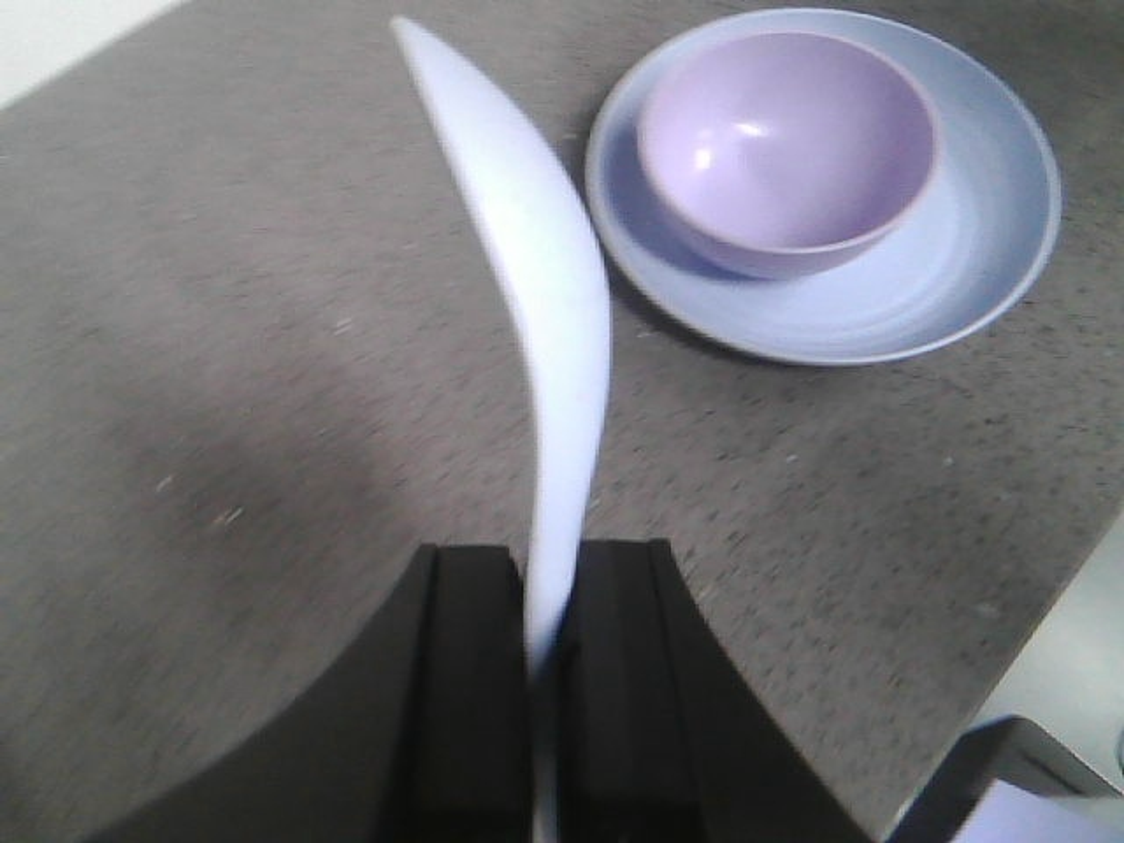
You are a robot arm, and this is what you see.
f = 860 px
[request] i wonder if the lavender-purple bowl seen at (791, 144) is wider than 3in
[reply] Yes.
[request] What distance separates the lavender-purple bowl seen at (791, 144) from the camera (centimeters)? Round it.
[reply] Its depth is about 45cm.
